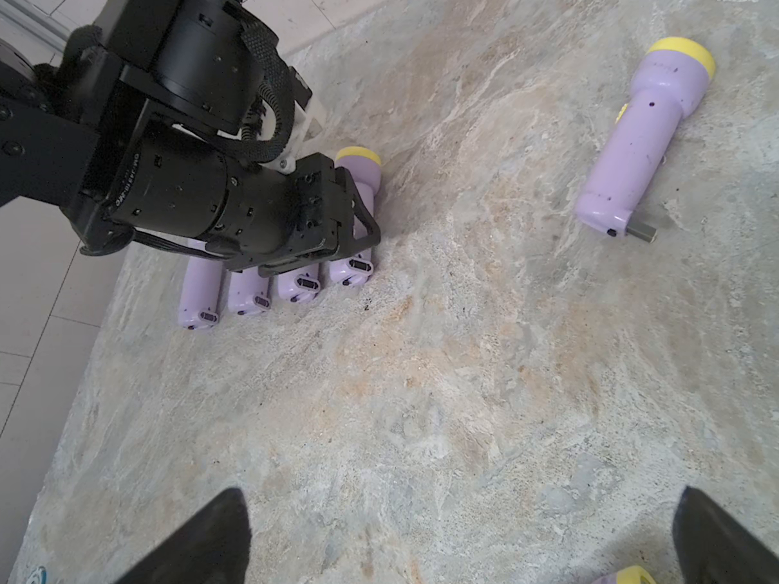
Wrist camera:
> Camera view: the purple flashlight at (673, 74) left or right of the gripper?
right
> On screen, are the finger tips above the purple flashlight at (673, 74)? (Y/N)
N
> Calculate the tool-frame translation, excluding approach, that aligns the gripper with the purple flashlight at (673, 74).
right: 5.5 inches, then up: 2.5 inches
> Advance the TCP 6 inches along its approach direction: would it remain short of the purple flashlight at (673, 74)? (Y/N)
Y
